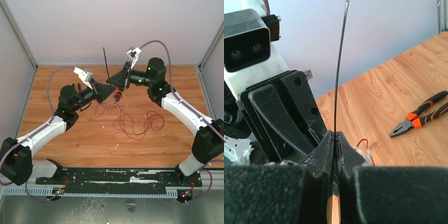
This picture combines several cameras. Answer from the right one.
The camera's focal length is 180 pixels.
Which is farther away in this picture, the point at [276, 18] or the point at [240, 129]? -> The point at [240, 129].
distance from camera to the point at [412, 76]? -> Approx. 609 millimeters.
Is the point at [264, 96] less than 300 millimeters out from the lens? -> Yes.
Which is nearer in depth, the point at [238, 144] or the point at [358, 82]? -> The point at [238, 144].
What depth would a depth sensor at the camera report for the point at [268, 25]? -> Approx. 155 millimeters.
